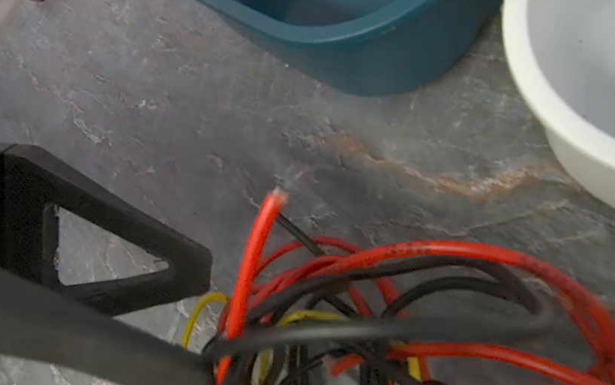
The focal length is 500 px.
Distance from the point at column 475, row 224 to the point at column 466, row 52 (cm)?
Around 6.9 centimeters.
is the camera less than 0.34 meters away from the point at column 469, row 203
Yes
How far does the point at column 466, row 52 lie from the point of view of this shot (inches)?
Around 8.9 inches.
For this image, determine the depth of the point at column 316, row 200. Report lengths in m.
Estimated at 0.230 meters.
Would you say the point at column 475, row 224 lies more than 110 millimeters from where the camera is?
Yes
